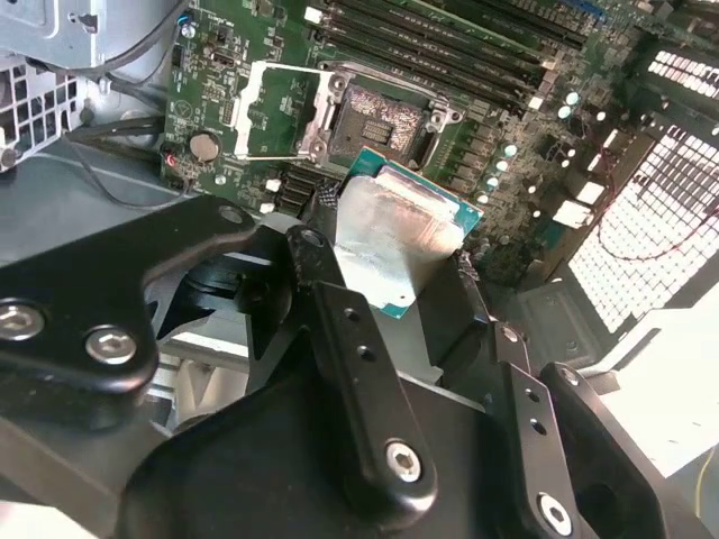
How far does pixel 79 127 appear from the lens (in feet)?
1.058

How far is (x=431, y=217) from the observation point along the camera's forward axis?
5.40 inches

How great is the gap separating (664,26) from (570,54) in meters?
0.072

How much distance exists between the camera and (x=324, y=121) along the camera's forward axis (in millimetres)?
301

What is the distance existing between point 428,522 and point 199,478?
32 millimetres

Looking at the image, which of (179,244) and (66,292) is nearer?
(66,292)

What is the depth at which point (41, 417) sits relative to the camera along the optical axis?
5.7cm

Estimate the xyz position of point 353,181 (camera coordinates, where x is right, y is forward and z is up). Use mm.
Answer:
(-1, 136, 26)

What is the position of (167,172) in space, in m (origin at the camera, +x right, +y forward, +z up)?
(-0.142, 0.332, 0.071)

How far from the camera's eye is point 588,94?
295 millimetres

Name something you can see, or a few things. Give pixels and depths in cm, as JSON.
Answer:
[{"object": "cpu cover", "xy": [322, 112], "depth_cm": 29.7}]

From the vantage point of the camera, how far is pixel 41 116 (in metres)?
0.275

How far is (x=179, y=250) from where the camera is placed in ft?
0.278

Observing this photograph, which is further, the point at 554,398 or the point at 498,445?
the point at 554,398

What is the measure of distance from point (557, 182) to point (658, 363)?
0.467 ft

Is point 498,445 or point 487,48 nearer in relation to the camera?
point 498,445

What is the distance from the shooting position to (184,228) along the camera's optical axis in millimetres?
91

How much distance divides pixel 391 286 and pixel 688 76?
0.226 meters
